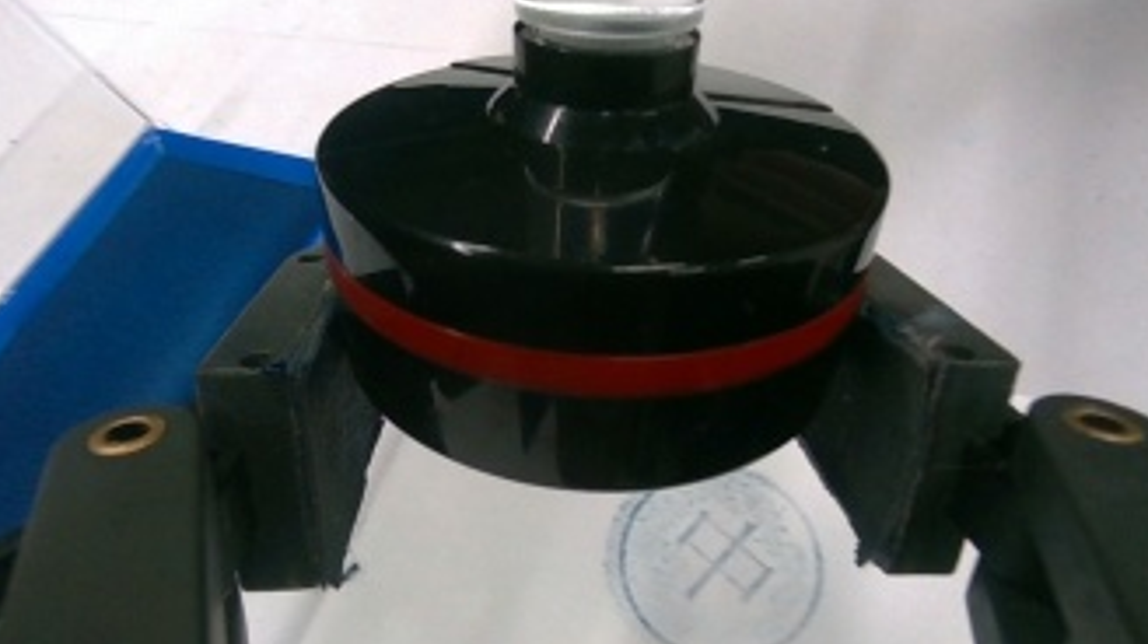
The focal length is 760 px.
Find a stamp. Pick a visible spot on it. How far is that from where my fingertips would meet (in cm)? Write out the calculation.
Where the fingertips would meet: at (573, 310), depth ≈ 10.8 cm
Stamp: at (712, 558), depth ≈ 15.3 cm
Ahead = object depth - fingertip depth = 15.3 - 10.8 = 4.5 cm
Right of the fingertips ≈ 3.0 cm
Down from the fingertips ≈ 4.8 cm
Straight-line distance = √(ahead² + right² + down²) = √(4.5² + 3.0² + 4.8²) = 7.2 cm
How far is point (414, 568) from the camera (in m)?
0.163
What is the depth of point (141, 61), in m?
0.283
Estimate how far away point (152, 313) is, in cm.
19.6
